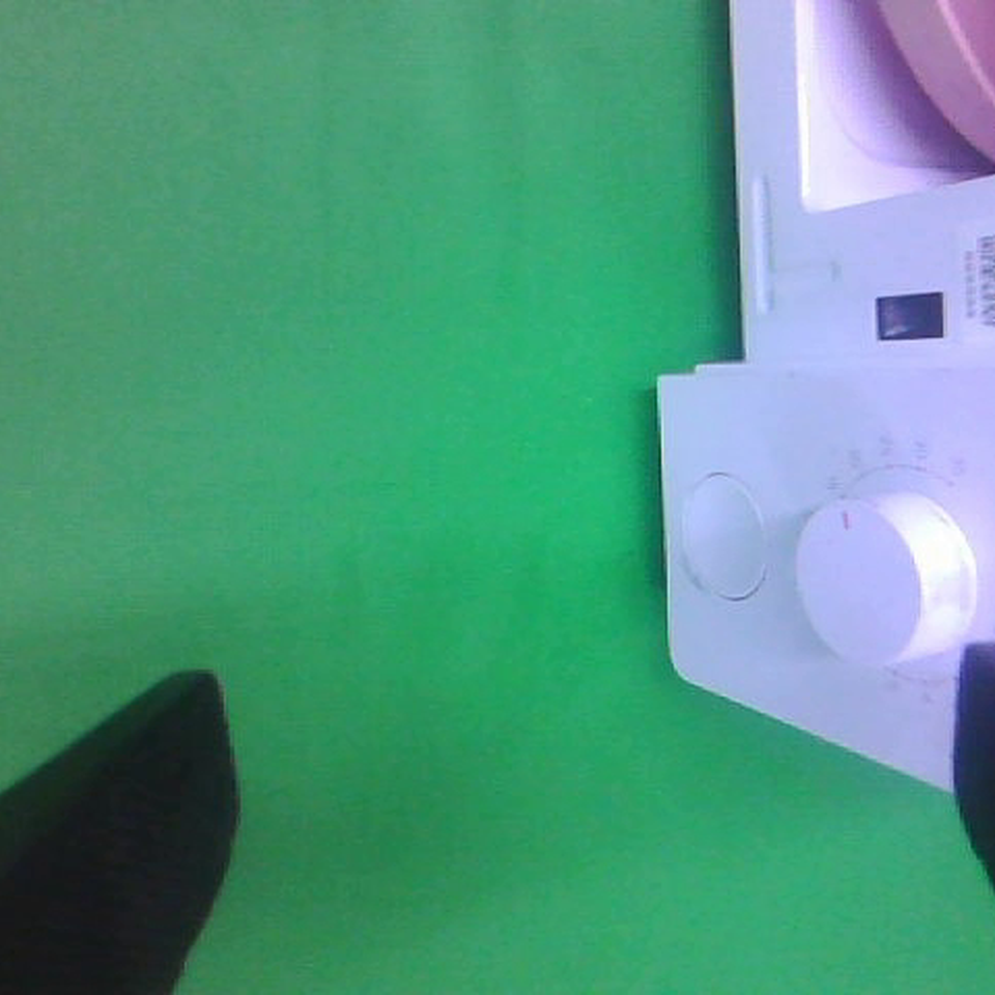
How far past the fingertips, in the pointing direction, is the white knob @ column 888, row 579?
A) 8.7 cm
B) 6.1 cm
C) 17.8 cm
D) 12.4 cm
A
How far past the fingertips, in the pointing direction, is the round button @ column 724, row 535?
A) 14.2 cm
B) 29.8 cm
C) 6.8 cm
A
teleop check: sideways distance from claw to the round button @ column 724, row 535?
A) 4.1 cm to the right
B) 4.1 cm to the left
A
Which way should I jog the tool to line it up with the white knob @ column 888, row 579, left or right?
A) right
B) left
A
